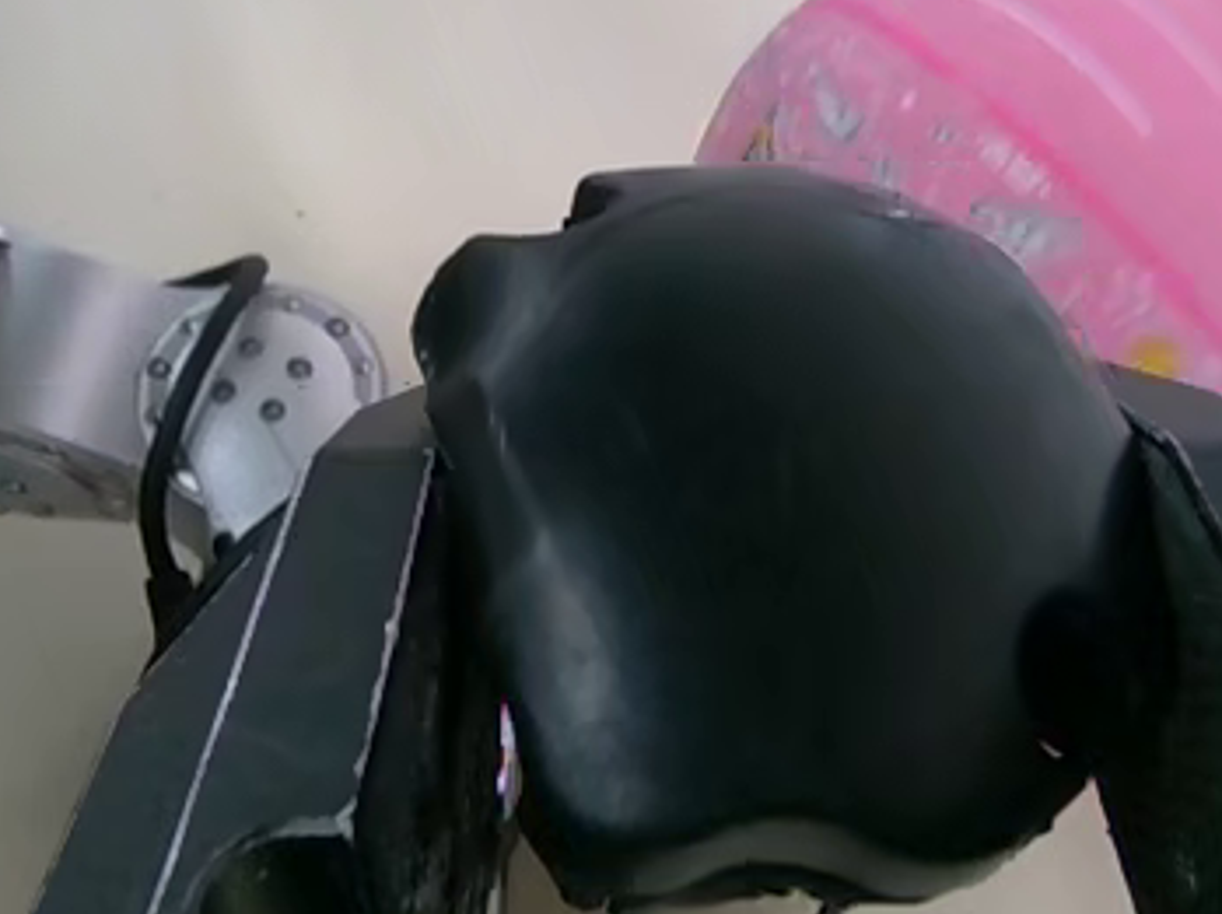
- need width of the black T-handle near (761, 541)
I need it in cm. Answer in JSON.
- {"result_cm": 3.7}
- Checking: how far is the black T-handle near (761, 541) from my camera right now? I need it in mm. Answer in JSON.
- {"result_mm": 69}
